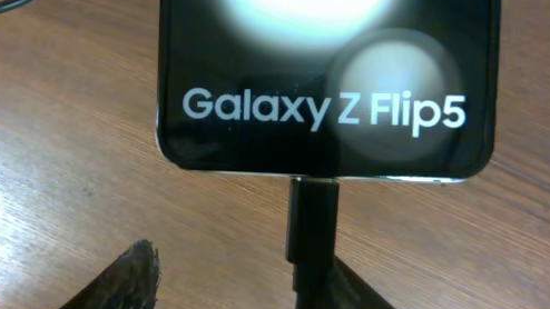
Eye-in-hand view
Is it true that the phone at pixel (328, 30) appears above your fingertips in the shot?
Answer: yes
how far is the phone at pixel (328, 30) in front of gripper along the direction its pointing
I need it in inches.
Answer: approx. 0.3 in
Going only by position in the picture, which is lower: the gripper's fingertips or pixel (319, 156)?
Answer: the gripper's fingertips
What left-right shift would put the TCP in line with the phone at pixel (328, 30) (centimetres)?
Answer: 2.1 cm to the right
